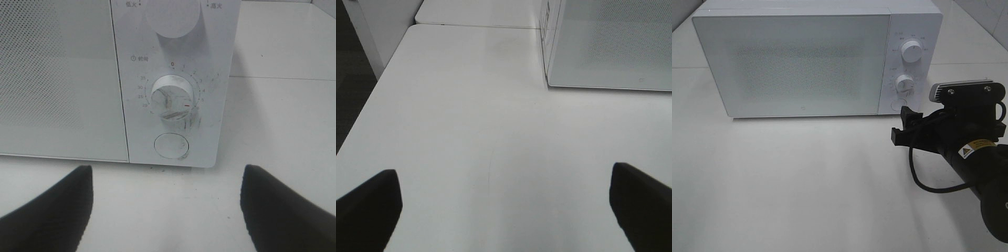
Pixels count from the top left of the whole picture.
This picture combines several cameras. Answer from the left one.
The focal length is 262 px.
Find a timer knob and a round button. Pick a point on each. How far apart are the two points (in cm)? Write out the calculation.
Timer knob: at (173, 97), depth ≈ 21.5 cm
Round button: at (171, 146), depth ≈ 26.9 cm
Difference in the image plane ≈ 4.7 cm
Depth difference = 26.9 - 21.5 = 5.4 cm
Straight-line distance = √(difference in the image plane² + depth difference²) = √(4.7² + 5.4²) = 7.2 cm
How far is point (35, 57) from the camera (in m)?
0.225
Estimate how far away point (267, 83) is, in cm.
47.6
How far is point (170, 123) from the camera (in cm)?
25.2
